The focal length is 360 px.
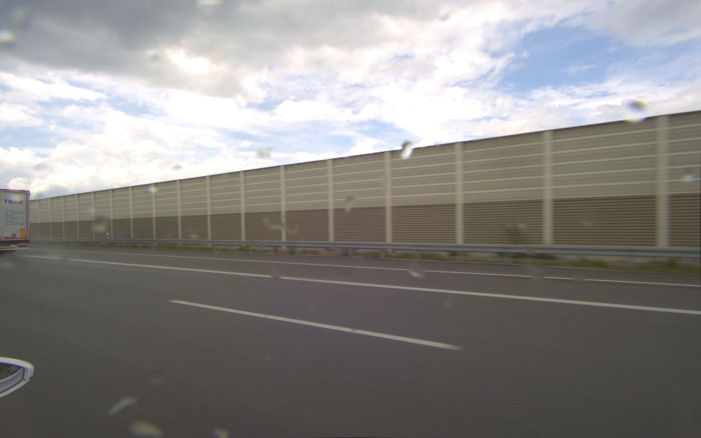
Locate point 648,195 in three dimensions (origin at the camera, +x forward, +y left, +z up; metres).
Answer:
(14.39, -11.95, 1.17)

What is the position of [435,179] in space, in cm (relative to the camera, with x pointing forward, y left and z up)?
(1915, -449, 239)

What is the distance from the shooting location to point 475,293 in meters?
8.09

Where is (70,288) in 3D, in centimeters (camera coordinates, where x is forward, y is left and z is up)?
(914, 716, -155)

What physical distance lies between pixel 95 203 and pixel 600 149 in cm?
4581

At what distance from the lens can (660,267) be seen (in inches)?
541

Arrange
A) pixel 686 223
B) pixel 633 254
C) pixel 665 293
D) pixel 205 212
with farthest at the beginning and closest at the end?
pixel 205 212 → pixel 686 223 → pixel 633 254 → pixel 665 293

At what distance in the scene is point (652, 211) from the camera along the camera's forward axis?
1432 centimetres

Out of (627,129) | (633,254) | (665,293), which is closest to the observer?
(665,293)

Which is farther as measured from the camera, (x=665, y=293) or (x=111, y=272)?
(x=111, y=272)

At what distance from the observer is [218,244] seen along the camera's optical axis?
2838 cm

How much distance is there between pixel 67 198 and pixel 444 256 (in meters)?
47.3

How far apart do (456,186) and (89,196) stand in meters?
41.5

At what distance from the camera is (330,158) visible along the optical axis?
22.4 metres

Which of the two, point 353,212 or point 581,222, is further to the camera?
point 353,212

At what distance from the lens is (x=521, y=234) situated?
55.2ft

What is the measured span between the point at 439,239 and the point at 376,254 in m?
3.43

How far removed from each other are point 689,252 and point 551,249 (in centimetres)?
385

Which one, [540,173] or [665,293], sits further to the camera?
[540,173]

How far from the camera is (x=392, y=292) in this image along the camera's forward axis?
27.6 feet

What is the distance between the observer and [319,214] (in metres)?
23.0

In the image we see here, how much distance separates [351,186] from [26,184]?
2007cm

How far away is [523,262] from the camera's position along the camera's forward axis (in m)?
15.0
